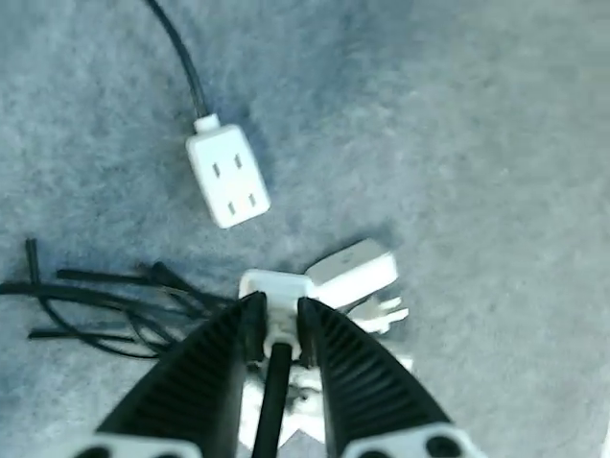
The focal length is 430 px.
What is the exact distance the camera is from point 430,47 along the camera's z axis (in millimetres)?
259

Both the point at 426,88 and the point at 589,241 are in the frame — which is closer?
the point at 426,88

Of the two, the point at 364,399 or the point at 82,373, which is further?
the point at 82,373

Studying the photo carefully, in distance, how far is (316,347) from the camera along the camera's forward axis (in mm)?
112

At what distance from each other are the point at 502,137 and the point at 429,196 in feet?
0.214

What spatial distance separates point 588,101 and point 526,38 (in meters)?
0.071

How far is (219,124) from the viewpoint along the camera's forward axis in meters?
0.235

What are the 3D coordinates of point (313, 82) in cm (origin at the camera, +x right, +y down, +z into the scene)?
(0.5, -8.3, 24.3)

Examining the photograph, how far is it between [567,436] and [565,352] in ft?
0.315

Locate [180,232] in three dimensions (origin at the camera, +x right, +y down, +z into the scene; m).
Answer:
(-0.069, 0.002, 0.242)

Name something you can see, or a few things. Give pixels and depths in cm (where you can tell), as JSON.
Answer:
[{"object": "white two-prong plug", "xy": [273, 287]}, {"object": "white outlet socket block", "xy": [228, 177], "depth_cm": 21.7}]

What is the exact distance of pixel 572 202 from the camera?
0.316 m

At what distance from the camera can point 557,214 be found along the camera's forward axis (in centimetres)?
31.3

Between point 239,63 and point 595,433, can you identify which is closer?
point 239,63

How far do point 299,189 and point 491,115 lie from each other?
13.8 centimetres

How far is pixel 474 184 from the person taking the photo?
0.285 metres

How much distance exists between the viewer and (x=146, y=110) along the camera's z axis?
224mm

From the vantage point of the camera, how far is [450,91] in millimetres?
267
